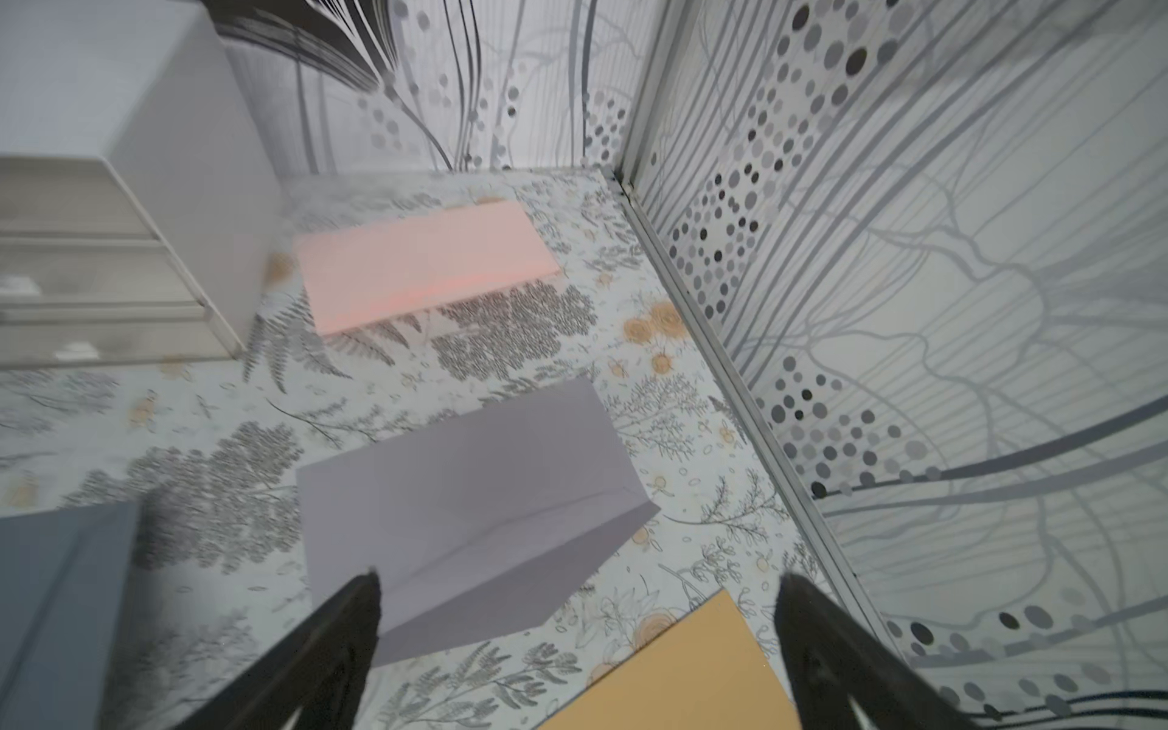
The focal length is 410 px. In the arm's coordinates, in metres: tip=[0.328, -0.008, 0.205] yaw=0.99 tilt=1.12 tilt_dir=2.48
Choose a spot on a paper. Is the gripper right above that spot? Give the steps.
Paper: at (395, 267)
Spot straight below the gripper: (525, 658)
Error right in the image ~ -0.143 m
Error up in the image ~ 0.273 m
Image right, in the arm's axes = (cos(yaw), sin(yaw)) = (cos(0.99), sin(0.99)) = (0.549, 0.836)
Image up, in the arm's axes = (-sin(yaw), cos(yaw)) = (-0.836, 0.549)
Move = error right * image right + error up * image up = -0.143 * (0.549, 0.836) + 0.273 * (-0.836, 0.549) = (-0.307, 0.030) m
New position = tip + move = (0.328, -0.008) + (-0.307, 0.030) = (0.021, 0.022) m
Distance to move = sqrt((-0.307)**2 + 0.030**2) = 0.308 m
Lined up (within 0.02 m)? 0.308 >= 0.02, so no
